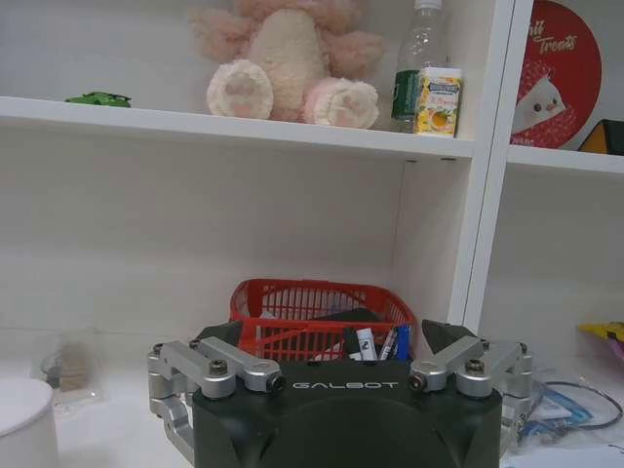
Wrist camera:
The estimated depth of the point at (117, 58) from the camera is 0.577 metres.
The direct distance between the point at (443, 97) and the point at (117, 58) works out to 0.480 metres.
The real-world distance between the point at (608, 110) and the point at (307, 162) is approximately 0.518 metres.
